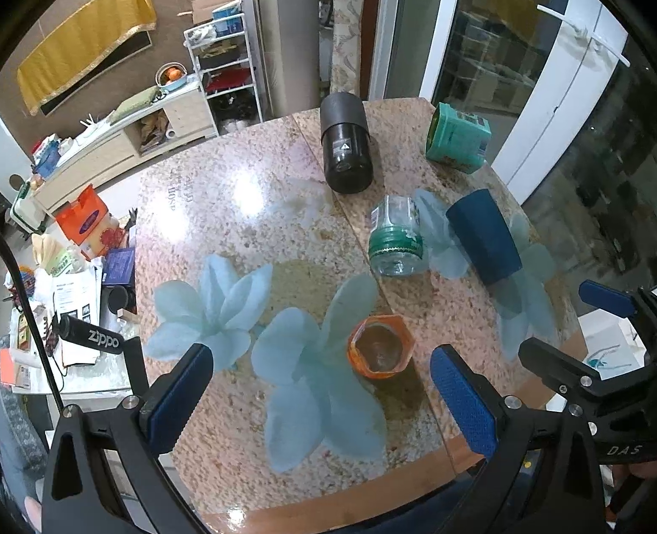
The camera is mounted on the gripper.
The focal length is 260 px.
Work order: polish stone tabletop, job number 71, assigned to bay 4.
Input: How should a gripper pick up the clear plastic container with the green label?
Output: Grip it gently around the middle, since thin plastic can dent or slip if squeezed too hard.
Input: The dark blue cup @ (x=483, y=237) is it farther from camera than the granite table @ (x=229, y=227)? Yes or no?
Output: No
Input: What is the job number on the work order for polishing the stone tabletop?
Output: Job number 71
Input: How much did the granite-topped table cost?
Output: I can't tell the table's price from a photo.
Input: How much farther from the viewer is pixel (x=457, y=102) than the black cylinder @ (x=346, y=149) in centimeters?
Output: 125.4 centimeters
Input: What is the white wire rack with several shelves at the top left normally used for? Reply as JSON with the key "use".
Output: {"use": "storing and organising items on its shelves"}
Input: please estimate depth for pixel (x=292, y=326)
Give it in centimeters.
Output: 28.9 centimeters
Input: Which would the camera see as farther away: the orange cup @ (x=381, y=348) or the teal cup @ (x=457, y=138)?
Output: The teal cup
